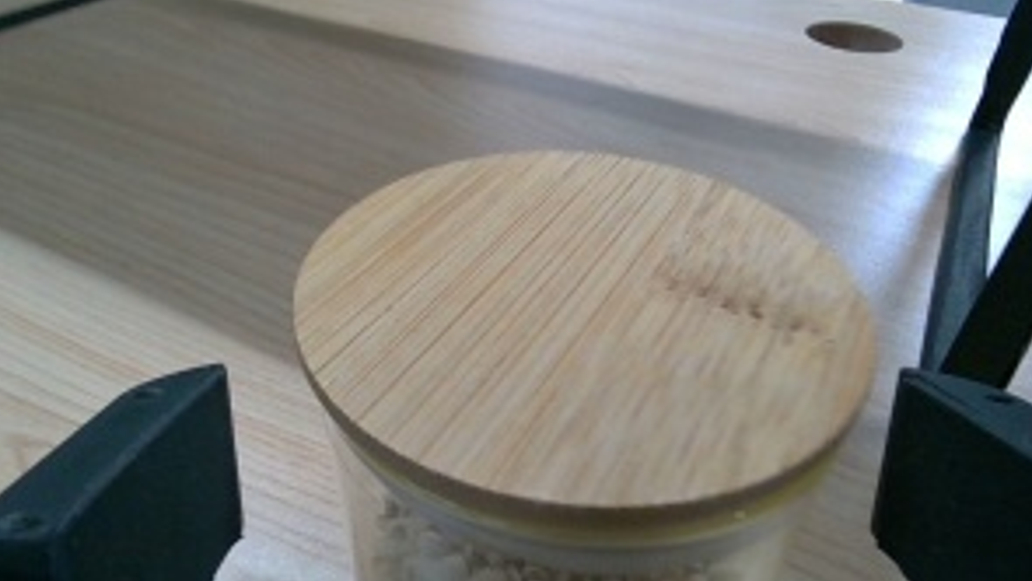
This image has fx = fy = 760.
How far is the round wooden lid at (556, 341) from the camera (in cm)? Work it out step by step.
Real size ≈ 6.3 cm
Opposite edges: (299, 341), (872, 341)
Size in the image = 872 - 299 = 573 px
Depth = focal length * real size / size in the image = 760 * 6.3 / 573 = 8.4 cm
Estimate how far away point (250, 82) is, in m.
0.345
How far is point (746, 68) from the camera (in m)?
0.370
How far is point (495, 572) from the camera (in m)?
0.077
